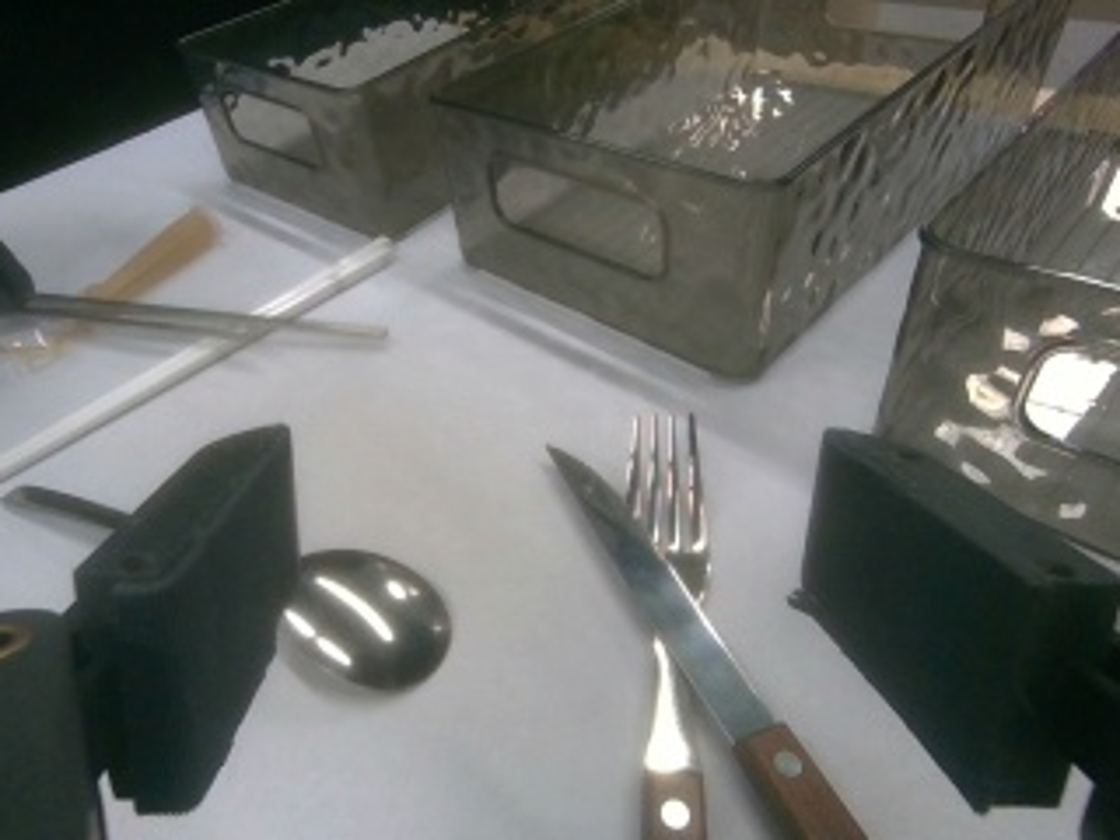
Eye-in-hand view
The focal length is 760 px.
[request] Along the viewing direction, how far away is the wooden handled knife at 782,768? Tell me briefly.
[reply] Approximately 16.6 cm.
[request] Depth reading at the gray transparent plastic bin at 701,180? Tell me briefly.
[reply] It's 22.6 cm away.
